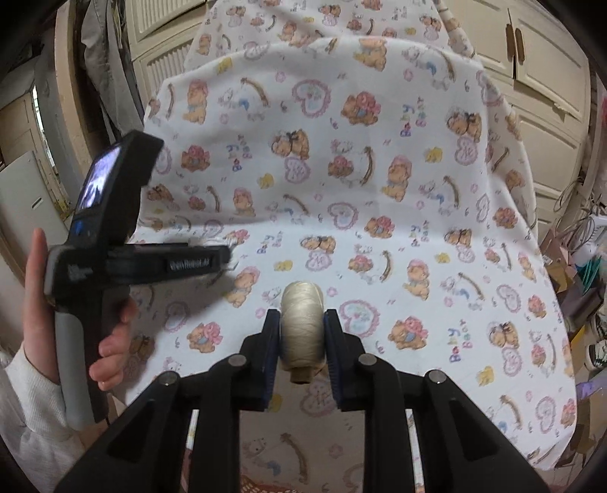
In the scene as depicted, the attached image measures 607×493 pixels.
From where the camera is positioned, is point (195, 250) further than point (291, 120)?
No

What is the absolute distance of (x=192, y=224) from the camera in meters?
0.30

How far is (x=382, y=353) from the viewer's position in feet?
0.51

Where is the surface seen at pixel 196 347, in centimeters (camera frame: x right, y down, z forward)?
(-8.8, 7.7, 17.0)

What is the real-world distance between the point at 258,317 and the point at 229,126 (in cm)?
17.6

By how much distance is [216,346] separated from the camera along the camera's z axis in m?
0.17

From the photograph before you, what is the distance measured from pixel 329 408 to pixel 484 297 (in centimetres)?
17.5

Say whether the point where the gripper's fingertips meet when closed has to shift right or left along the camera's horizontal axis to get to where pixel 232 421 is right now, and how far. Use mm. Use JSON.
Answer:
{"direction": "left", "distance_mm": 21}

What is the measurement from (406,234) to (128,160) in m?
0.27

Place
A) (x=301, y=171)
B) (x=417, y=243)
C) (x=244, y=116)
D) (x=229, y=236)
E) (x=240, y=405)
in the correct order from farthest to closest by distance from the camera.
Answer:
(x=229, y=236) > (x=417, y=243) > (x=301, y=171) > (x=244, y=116) > (x=240, y=405)

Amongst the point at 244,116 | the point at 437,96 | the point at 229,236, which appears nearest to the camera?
the point at 437,96

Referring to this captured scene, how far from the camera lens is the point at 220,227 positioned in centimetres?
29.1

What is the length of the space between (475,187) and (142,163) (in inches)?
11.31

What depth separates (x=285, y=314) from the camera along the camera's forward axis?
0.376 feet

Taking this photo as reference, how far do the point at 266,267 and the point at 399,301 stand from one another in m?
0.13

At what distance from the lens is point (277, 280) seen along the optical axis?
0.22 m

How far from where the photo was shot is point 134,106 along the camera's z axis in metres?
0.38

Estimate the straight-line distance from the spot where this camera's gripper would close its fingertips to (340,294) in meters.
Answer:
0.08

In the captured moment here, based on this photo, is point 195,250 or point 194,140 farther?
point 194,140

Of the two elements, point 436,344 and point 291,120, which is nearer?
point 436,344

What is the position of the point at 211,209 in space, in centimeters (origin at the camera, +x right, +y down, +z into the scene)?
(-10.7, -5.5, 25.6)

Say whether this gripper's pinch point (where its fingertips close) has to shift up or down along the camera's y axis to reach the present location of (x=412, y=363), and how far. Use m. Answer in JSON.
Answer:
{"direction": "down", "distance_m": 0.043}

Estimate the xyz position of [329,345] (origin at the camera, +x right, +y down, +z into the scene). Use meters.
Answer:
(0.012, 0.038, 0.094)

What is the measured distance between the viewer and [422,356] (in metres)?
0.15

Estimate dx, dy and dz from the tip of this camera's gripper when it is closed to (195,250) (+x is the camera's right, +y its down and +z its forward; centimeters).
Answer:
(-7.4, -4.1, 1.8)

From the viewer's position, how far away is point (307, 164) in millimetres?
206

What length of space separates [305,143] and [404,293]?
16.1 cm
